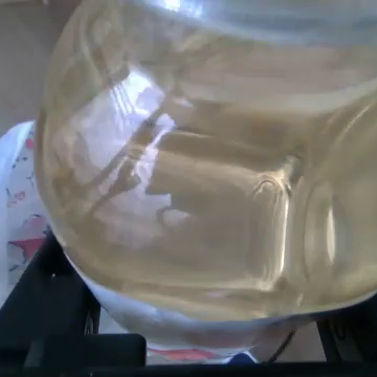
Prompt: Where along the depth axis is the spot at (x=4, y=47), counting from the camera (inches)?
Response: ~20.4 inches

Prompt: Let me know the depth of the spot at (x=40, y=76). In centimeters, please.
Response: ~51.0 centimeters

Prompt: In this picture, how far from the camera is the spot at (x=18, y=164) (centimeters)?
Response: ~29.1 centimeters

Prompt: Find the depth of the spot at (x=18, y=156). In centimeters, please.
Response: ~28.9 centimeters

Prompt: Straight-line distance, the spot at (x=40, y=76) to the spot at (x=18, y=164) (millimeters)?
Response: ~277 millimeters

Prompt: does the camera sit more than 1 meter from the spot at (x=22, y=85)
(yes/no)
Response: No

